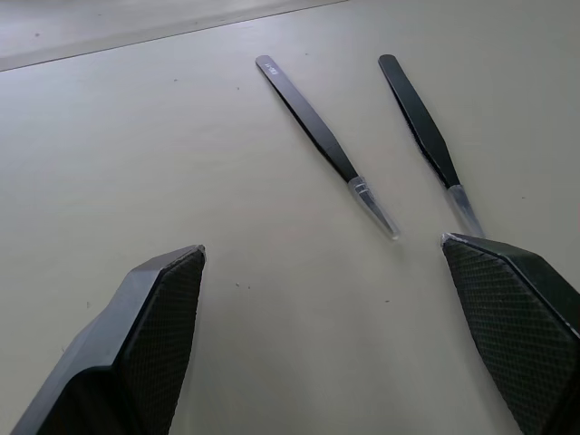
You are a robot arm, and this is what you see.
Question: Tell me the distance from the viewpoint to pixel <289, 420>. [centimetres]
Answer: It's roughly 8.4 centimetres from the lens.

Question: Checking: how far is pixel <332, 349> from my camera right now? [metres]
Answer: Close to 0.093 metres.

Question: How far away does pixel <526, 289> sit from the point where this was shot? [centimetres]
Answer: It's 6.7 centimetres away.

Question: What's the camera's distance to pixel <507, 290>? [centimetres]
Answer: About 7.2 centimetres.

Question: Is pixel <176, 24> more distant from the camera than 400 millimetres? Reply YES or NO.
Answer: NO

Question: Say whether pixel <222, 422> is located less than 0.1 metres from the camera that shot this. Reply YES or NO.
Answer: YES

